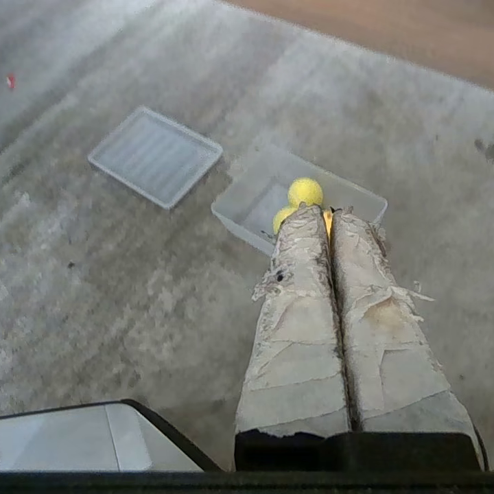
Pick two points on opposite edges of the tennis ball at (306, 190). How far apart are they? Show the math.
True size ≈ 6.2 cm
Opposite edges: (288, 192), (322, 190)
Size in pixels = √((322 − 288)² + (192 − 190)²) = 34 px
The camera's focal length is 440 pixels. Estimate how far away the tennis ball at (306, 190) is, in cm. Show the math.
Distance from the camera = focal length × true size / size in pixels = 440 × 6.2 / 34 = 80.2 cm
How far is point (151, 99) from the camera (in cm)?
108.4
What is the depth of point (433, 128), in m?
0.916
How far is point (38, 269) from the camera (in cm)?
88.8
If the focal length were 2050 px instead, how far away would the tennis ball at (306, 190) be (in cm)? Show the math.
Distance from the camera = focal length × true size / size in pixels = 2050 × 6.2 / 34 = 373.8 cm
